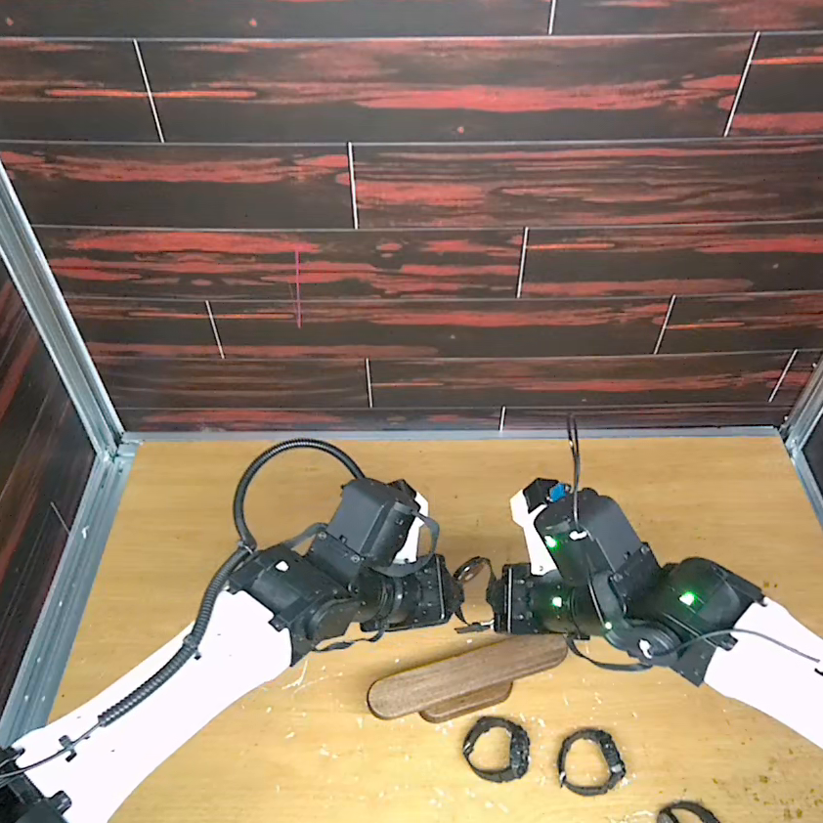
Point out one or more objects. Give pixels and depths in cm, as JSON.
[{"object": "black watch with strap", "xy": [618, 769], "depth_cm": 83.8}, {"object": "chunky black watch", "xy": [519, 759], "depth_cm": 84.0}]
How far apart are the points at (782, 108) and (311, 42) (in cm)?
54.1
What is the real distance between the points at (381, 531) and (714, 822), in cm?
56.0
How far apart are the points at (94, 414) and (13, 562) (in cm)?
31.6
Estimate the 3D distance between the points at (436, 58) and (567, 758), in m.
0.82
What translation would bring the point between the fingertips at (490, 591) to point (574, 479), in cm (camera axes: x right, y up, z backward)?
6.9, 11.6, 9.2
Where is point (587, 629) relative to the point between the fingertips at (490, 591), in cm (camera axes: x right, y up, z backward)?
6.5, -1.2, 16.2
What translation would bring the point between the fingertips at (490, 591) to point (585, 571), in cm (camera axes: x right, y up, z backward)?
5.6, 4.0, 19.5
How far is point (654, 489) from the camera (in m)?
1.15
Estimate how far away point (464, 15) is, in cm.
75.1
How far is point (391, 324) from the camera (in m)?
1.06
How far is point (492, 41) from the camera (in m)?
0.78
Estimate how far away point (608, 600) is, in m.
0.56
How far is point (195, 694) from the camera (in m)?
0.47
